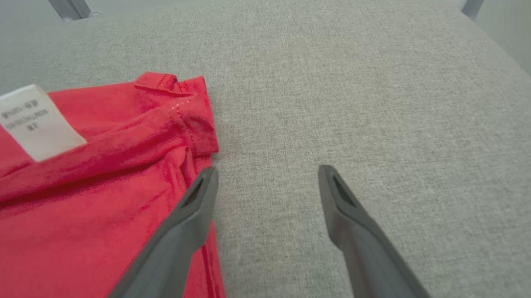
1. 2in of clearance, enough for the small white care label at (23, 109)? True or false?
True
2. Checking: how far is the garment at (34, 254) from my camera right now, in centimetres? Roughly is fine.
About 12cm
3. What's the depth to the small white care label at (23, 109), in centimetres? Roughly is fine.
About 10cm
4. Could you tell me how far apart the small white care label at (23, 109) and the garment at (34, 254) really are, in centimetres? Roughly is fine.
About 7cm
